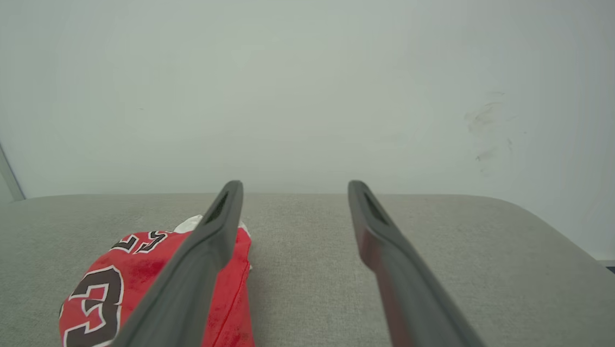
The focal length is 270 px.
Who's farther from the camera here, the garment located at (125, 284) or point (216, 253)? the garment located at (125, 284)
From this vantage point, how far off is point (509, 72)? approx. 23.0 in
Which is more close to camera, point (292, 221) or point (580, 119)? point (292, 221)
How far away from the viewer does point (223, 145) sit? approx. 27.2 in
Tell me if point (119, 154) is nearer to the camera than 10 in. (Y/N) N
what depth is point (269, 307) at approx. 10.5 in
